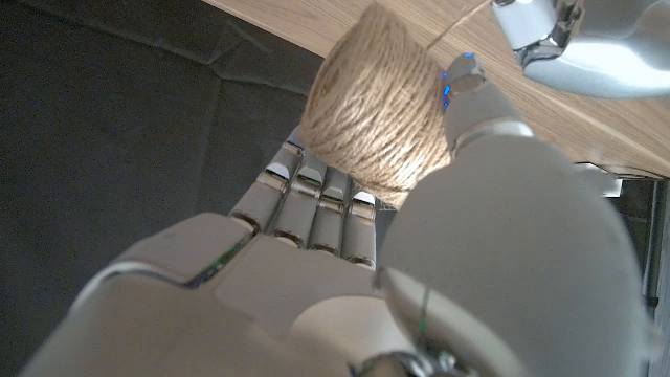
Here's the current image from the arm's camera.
Query: Camera distance of pixel (306, 344) in cm? A rough figure will do.
Result: 5cm.
Query: What is the depth value of pixel (422, 261) in cm? A rough figure will do.
Result: 5cm.
Query: What is the distance between the camera and pixel (85, 57) in cm? A rough figure will do.
Result: 39cm.
Query: is pixel (151, 19) nearer to camera compared to pixel (490, 131)
Result: No.
Query: i need the depth for pixel (75, 48)
In cm, please. A rough figure will do.
Result: 39cm.
Query: I'd like to know the distance between pixel (490, 131) and pixel (151, 19). In cm, please. A rough figure will do.
Result: 57cm.
Query: distance camera pixel (243, 186)
In cm, please. A rough figure will do.
Result: 44cm.
